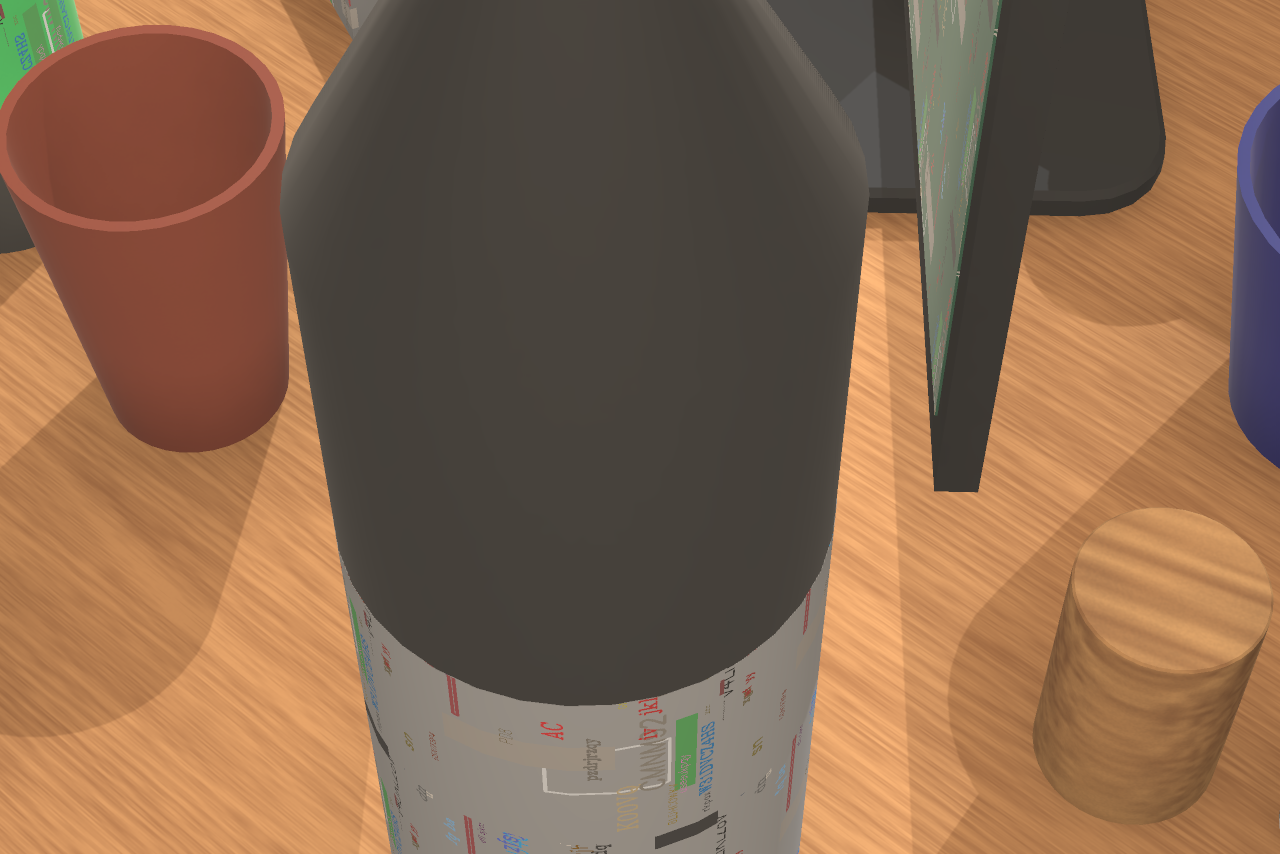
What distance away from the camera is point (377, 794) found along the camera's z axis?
560 mm

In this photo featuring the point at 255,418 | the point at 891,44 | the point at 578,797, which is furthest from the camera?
the point at 891,44

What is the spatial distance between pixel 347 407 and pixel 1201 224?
14.73 inches

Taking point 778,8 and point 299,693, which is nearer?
point 299,693

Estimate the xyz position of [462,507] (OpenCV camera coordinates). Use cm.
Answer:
(-2.6, 1.2, 35.6)

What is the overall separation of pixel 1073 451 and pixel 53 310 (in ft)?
0.901

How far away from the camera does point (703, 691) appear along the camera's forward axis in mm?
400

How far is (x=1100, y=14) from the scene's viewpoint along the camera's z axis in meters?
0.707

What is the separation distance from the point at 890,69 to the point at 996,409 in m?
0.119

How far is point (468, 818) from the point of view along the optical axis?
0.436 m

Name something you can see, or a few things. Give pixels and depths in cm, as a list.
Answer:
- cylinder (1149, 663): 50.3 cm

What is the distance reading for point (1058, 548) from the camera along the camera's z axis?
602 mm

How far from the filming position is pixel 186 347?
22.85 inches

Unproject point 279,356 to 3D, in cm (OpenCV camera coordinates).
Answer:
(-9.2, -1.8, 61.4)

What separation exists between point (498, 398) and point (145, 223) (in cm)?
23.1

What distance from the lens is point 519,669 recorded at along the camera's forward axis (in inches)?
15.24

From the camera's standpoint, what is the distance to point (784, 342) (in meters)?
0.340

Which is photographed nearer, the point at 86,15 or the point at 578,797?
the point at 578,797
